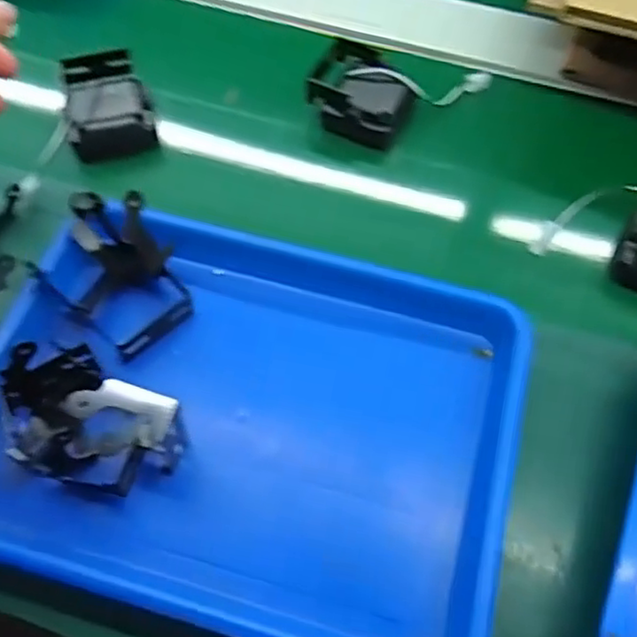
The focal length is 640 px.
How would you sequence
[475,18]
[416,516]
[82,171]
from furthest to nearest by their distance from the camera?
1. [475,18]
2. [82,171]
3. [416,516]

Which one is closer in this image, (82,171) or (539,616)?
(539,616)

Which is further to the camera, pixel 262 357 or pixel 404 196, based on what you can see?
pixel 404 196

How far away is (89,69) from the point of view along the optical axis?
54.6cm

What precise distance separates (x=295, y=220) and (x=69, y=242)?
0.190 m

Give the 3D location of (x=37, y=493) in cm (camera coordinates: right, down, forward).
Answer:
(-16.7, 10.4, 37.6)

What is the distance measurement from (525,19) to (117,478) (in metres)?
0.542

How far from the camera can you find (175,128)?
0.574 metres

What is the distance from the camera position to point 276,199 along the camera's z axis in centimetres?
55.3

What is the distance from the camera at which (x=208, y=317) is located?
17.80 inches

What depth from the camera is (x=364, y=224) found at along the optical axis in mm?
552

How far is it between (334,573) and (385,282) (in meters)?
0.199

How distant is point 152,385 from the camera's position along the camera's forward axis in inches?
16.62

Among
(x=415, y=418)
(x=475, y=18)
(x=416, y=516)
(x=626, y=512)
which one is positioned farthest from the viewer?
(x=475, y=18)

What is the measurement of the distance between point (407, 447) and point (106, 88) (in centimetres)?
38.5

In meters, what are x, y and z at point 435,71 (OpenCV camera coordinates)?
(0.107, -0.225, 0.600)

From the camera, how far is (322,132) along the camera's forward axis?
1.860ft

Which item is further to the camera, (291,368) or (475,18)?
(475,18)

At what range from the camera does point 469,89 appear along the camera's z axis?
0.576 meters

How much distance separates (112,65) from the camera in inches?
21.55

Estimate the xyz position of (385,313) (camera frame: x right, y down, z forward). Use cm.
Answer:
(4.8, -0.3, 45.7)

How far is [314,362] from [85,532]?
18.1 cm

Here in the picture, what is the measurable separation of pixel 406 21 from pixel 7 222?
0.423 meters
